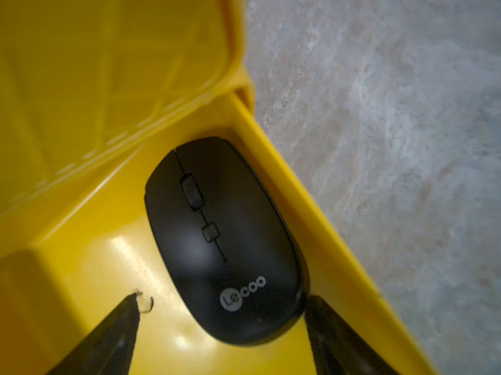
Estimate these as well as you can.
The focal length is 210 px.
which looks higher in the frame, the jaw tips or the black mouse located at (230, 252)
the black mouse located at (230, 252)
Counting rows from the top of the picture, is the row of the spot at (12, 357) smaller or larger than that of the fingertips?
larger
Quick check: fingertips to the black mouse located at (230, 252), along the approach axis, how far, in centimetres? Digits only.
1.0
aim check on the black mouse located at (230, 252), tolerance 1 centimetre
no
